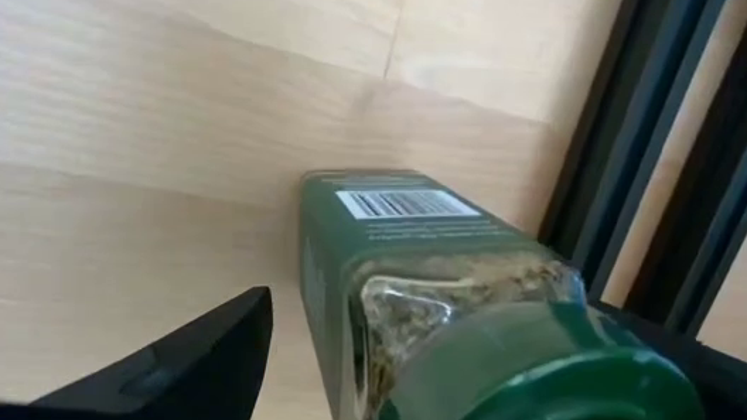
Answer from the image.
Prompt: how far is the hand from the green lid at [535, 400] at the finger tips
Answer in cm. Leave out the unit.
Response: 5.7

